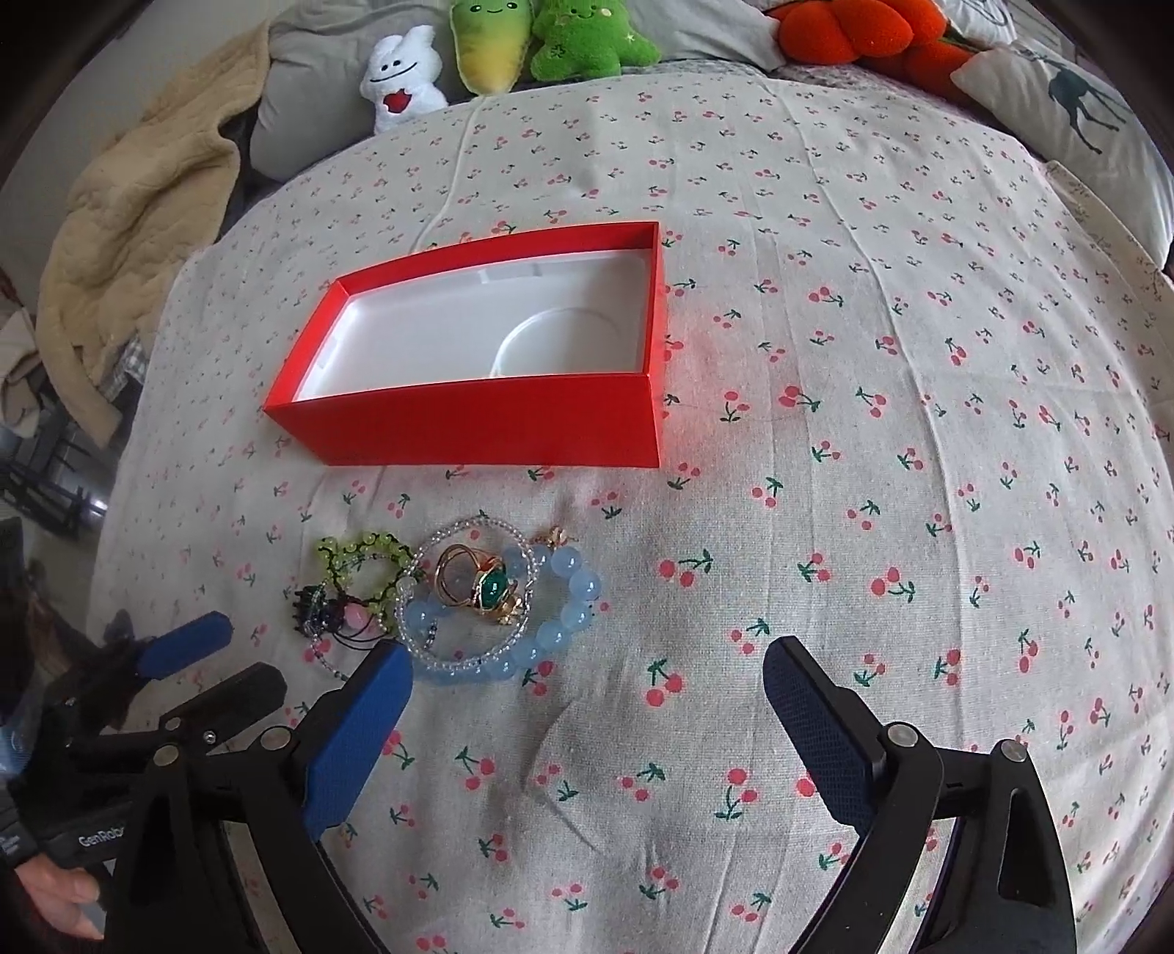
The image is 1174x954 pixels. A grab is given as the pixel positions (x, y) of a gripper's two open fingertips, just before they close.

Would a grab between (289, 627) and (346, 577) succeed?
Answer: No

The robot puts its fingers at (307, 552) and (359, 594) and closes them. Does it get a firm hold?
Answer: No

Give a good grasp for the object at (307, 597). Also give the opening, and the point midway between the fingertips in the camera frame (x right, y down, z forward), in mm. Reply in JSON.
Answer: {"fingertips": [[292, 583], [344, 626]], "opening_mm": 43, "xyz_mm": [-124, 40, 176]}

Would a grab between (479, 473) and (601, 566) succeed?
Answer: No

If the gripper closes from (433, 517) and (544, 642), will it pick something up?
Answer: No

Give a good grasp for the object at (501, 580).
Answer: [[459, 619], [504, 546]]

